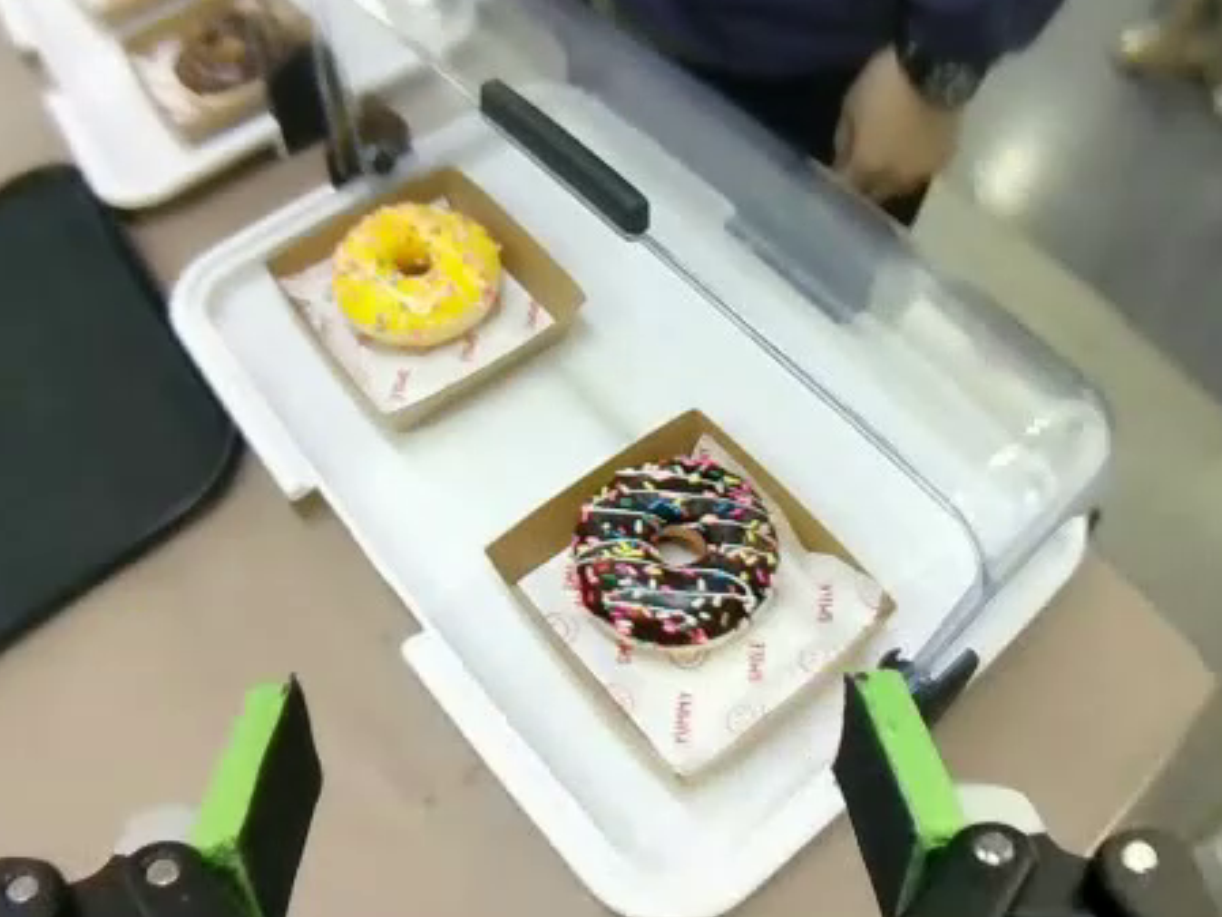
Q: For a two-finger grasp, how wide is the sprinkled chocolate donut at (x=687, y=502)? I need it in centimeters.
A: about 9.0 cm
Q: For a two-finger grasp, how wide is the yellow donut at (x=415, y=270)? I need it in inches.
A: about 3.5 in
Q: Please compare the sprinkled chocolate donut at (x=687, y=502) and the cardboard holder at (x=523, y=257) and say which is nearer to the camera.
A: the sprinkled chocolate donut
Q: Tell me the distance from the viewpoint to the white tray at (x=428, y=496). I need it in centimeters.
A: about 48.2 cm
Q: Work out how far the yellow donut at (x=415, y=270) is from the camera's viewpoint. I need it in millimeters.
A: about 547 mm
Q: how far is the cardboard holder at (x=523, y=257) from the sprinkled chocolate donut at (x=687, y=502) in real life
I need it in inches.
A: about 7.4 in
